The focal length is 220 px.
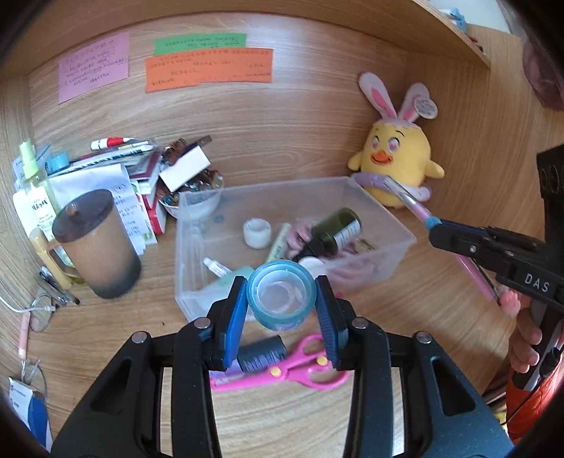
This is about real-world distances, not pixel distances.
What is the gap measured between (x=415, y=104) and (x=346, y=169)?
0.22m

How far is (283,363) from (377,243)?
8.09 inches

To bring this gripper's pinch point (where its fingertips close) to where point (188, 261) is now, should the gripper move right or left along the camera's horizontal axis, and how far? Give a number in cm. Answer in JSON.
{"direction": "left", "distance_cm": 9.9}

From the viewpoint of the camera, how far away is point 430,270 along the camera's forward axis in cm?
28.1

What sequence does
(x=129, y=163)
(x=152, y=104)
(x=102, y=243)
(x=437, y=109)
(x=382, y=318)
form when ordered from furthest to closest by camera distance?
(x=437, y=109) → (x=152, y=104) → (x=382, y=318) → (x=129, y=163) → (x=102, y=243)

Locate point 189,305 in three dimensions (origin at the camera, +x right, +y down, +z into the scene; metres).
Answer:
(-0.074, 0.061, 0.154)

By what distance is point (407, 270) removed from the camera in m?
0.28

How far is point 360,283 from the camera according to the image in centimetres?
24.1

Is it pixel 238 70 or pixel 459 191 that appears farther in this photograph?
pixel 459 191

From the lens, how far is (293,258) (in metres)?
0.23

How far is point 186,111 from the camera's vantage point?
0.947ft

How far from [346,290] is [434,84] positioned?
445 mm

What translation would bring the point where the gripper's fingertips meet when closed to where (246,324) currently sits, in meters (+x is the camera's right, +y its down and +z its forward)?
(-0.038, 0.065, 0.079)

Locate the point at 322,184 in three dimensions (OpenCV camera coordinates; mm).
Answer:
(59, -68, 320)

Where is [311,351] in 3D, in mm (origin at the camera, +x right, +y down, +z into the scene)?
(29, 122, 191)

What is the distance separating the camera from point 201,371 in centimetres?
5.3

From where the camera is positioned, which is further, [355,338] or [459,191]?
[459,191]

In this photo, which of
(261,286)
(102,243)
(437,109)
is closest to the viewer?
(261,286)

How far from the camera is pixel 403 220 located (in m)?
0.38

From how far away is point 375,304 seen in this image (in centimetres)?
23.7

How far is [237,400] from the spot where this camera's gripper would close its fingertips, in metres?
0.13

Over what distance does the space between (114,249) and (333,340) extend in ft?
0.77

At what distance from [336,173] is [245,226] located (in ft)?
0.92

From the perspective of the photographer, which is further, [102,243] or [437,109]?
[437,109]

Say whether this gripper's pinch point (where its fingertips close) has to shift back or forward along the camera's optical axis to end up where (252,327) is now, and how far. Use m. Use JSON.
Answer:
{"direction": "forward", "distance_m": 0.078}

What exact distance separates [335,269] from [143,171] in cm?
25.2

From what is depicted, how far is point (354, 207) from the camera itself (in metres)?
0.33
